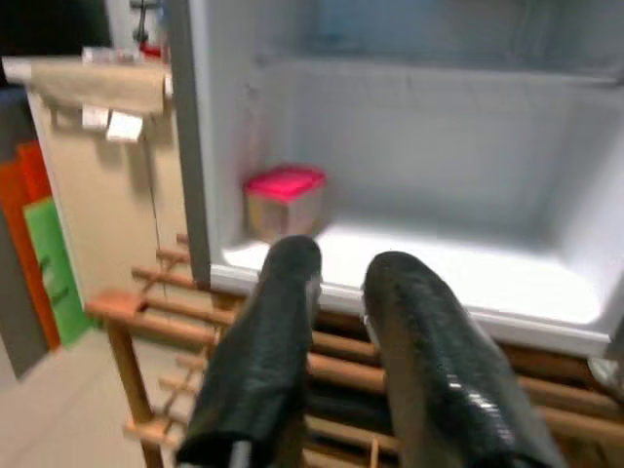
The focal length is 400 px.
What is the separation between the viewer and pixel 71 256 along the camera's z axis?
101.0 centimetres

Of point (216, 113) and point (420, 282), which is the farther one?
point (216, 113)

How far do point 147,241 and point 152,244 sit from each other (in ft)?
0.044

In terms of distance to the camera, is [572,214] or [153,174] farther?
[153,174]

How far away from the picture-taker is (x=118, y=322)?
0.367m

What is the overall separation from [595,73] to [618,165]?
9.6cm

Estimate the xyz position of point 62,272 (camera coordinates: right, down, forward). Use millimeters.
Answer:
(-656, 114, 1032)

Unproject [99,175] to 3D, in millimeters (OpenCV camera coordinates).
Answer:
(-479, -123, 887)

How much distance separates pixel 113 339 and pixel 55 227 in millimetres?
761

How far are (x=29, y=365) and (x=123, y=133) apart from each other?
70.6 cm

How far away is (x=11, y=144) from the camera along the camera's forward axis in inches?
34.62

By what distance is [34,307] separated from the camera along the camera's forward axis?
1006 millimetres

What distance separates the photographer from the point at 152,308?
1.256ft

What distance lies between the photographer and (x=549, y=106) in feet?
1.299

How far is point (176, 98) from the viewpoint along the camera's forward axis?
0.320 m

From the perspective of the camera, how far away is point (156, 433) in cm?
44.4

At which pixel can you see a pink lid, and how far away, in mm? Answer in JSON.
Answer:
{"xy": [284, 199], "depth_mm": 369}
